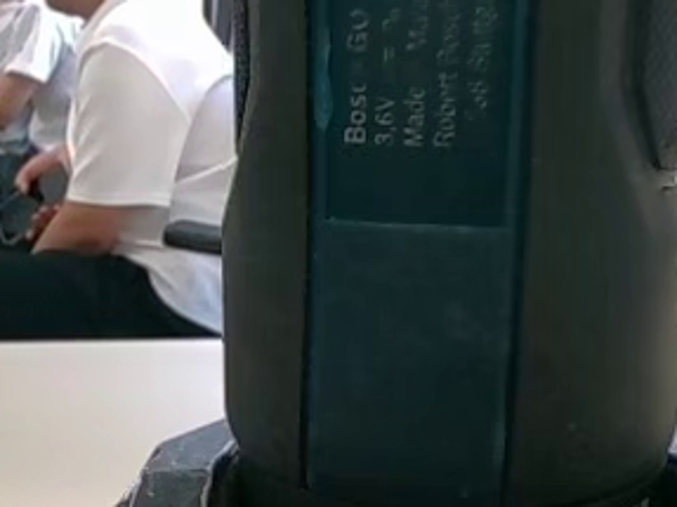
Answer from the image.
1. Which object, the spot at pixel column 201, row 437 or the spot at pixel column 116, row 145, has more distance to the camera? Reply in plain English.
The farther one is the spot at pixel column 116, row 145.
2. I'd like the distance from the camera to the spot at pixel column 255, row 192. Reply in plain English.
Approximately 6.9 centimeters.
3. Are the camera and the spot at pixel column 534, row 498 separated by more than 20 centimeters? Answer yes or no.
No
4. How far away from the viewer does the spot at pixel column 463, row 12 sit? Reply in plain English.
The spot at pixel column 463, row 12 sits about 6.2 centimeters away.
